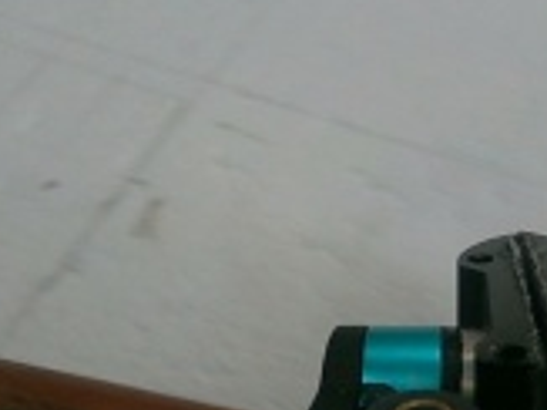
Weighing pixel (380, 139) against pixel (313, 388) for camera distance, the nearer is pixel (313, 388).
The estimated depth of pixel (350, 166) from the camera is 16.2 centimeters.
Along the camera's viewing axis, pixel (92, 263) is 15.9 centimeters out.
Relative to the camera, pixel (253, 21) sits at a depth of 19.5 centimeters.
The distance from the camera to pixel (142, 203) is 16.6 centimeters.
